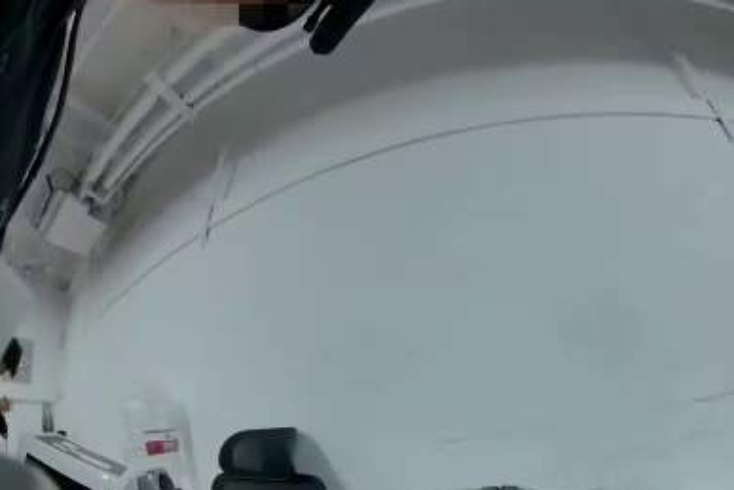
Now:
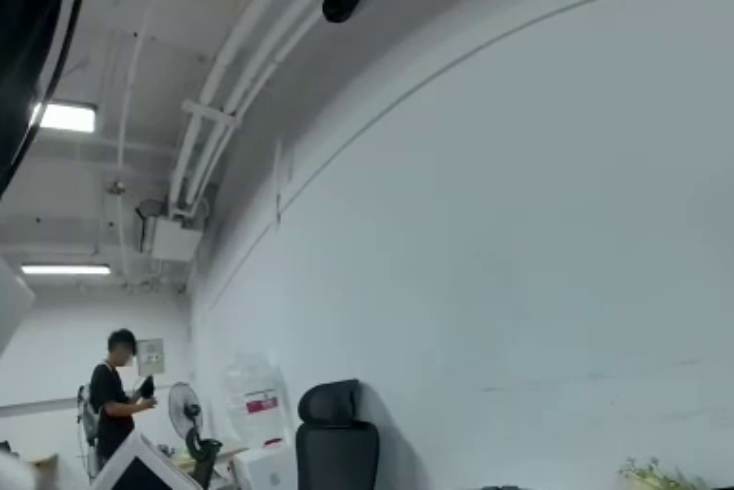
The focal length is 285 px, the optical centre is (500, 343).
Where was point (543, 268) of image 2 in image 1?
[506, 337]
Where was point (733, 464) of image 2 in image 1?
[654, 487]
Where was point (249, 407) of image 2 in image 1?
[148, 448]
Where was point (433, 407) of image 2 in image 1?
[387, 459]
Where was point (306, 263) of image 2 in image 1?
[236, 291]
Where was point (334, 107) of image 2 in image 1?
[298, 134]
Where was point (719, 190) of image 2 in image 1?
[641, 291]
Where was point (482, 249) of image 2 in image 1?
[450, 314]
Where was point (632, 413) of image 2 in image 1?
[577, 455]
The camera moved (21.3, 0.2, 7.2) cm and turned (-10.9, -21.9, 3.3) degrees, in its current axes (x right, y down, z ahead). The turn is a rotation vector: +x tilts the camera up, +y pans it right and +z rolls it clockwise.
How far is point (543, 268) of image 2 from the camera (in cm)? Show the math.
Match in image 1: (506, 337)
Lens distortion: small
Corrected for the turn = (506, 337) rotated by (10.9, 21.9, -3.3) degrees = (621, 274)
Shift in x = 621 - 543 = 78 px
Pixels from centre = 621 - 500 = 121 px
Depth = (focal length * move right - pixels from centre * move ahead) / shift = (285 * 21.3 - 121 * 7.2) / 78 = (6070.5 - 871.2) / 78 = 5199.3 / 78 = 66.7 cm
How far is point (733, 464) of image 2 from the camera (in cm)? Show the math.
Match in image 1: (654, 487)
Lens distortion: too large to triangulate
Estimated depth ≈ 48.1 cm
